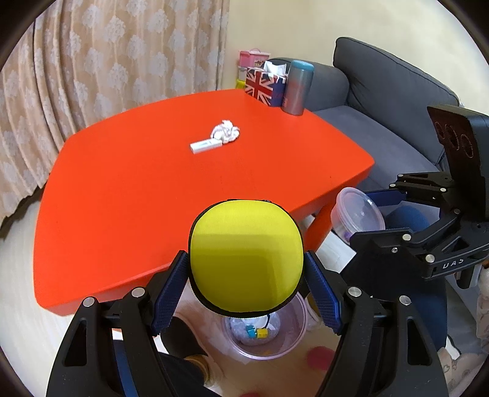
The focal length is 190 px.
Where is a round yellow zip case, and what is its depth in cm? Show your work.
Location: (246, 256)
Opposite edges: (189, 258), (303, 258)
Span in pixels = 303 - 189 = 114 px
Real span: about 6.6 cm
Distance from the camera = focal length * real span / span in pixels = 190 * 6.6 / 114 = 11.0 cm
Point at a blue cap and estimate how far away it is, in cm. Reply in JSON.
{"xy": [302, 65], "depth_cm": 36.1}
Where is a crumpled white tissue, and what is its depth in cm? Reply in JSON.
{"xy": [225, 131], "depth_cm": 31.8}
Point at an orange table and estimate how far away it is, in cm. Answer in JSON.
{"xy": [122, 195], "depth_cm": 23.7}
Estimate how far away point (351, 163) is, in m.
0.351
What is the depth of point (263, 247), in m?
0.105
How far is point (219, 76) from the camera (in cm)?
118.7
